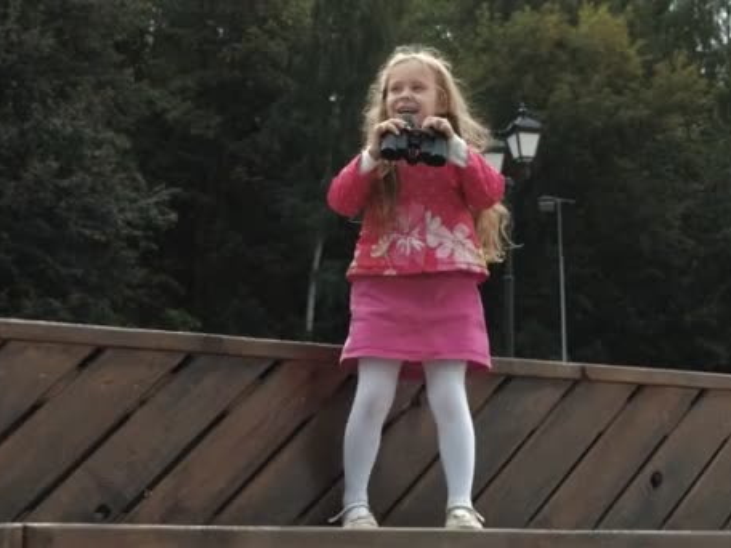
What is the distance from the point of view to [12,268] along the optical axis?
24.4m

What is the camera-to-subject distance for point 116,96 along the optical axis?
29265 mm

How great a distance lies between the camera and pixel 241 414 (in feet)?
12.7

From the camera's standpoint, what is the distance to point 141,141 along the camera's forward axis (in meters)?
35.3

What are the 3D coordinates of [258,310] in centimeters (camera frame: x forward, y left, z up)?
(3524, 276, -93)

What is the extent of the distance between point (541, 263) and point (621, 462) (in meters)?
34.8

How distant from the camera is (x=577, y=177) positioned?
127 ft

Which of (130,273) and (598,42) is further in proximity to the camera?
(598,42)

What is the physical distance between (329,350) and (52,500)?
103 centimetres

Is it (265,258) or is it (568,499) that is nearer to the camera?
(568,499)

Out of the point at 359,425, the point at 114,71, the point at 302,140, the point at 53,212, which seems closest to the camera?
the point at 359,425

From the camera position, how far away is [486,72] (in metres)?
37.9

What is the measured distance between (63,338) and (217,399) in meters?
0.50

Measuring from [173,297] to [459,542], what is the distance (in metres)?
33.3

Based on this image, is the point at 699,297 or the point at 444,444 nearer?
the point at 444,444

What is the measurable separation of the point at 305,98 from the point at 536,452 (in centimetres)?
3161

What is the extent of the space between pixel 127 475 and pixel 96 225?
22043mm

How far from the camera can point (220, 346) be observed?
380cm

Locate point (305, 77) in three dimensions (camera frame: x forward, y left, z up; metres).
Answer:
(35.67, 1.58, 5.15)

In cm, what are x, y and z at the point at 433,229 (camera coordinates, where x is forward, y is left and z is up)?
(420, -21, 14)

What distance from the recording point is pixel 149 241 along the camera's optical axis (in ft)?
105

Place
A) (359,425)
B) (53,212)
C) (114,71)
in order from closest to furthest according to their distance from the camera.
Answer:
(359,425), (53,212), (114,71)

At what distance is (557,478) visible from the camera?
444 cm
